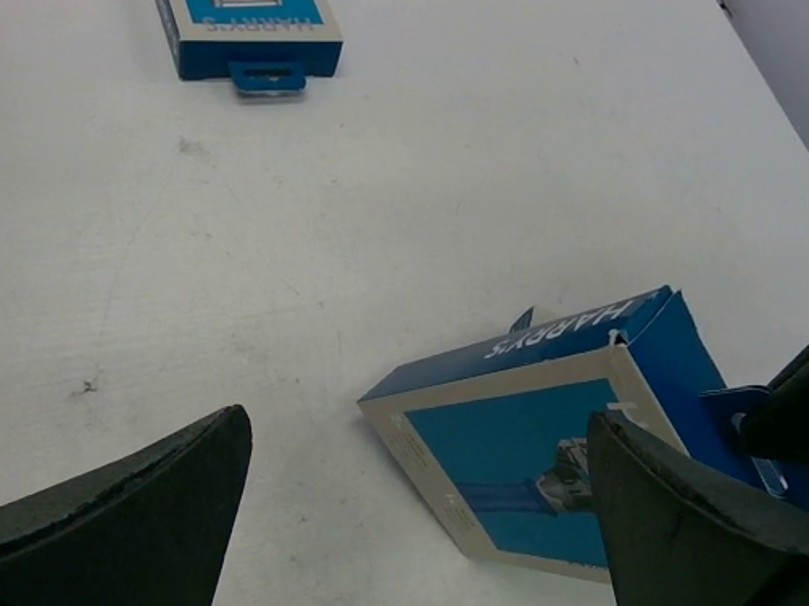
For the next grasp on the blue pack near (245, 16), shift left or shift right?
=> Left
How far in front of the tool tip does the blue pack near (245, 16) sit along the gripper's pointing direction, ignoring sideways offset?
=> 0.359 m
